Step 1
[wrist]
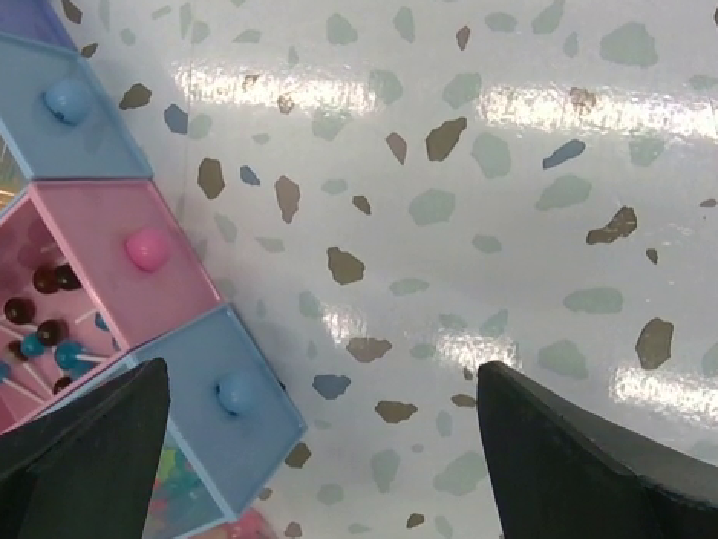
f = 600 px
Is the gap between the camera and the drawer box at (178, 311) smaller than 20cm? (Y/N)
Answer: N.
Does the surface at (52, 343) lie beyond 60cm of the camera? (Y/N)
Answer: N.
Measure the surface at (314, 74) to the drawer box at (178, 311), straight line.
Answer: The estimated distance from the drawer box at (178, 311) to the surface at (314, 74) is 11.8cm.
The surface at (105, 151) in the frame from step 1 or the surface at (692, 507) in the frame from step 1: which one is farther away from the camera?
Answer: Given the surface at (105, 151) in the frame from step 1 and the surface at (692, 507) in the frame from step 1, the farther one from the lens is the surface at (105, 151) in the frame from step 1.
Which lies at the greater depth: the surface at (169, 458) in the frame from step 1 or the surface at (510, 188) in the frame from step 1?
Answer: Between the surface at (169, 458) in the frame from step 1 and the surface at (510, 188) in the frame from step 1, the greater distance from the camera belongs to the surface at (169, 458) in the frame from step 1.
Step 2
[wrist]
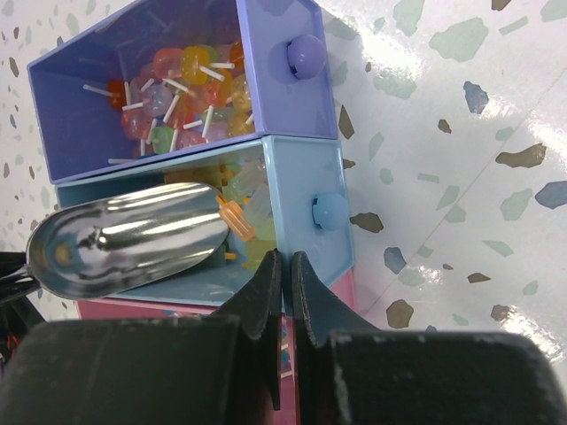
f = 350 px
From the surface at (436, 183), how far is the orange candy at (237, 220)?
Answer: The orange candy at (237, 220) lies at a distance from the surface at (436, 183) of about 12.1cm.
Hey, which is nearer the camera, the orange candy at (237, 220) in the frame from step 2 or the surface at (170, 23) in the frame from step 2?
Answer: Measured from the camera, the closer of the orange candy at (237, 220) in the frame from step 2 and the surface at (170, 23) in the frame from step 2 is the surface at (170, 23) in the frame from step 2.
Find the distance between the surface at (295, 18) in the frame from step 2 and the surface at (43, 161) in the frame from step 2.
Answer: The distance separating the surface at (295, 18) in the frame from step 2 and the surface at (43, 161) in the frame from step 2 is roughly 32.1cm.
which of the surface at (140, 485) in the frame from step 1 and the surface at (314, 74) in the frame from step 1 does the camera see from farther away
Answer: Of the surface at (140, 485) in the frame from step 1 and the surface at (314, 74) in the frame from step 1, the one sitting further away is the surface at (314, 74) in the frame from step 1.
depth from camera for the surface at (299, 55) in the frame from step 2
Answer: In camera coordinates, the surface at (299, 55) in the frame from step 2 has a depth of 15.1cm.
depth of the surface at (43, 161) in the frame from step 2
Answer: The depth of the surface at (43, 161) in the frame from step 2 is 35.2cm.
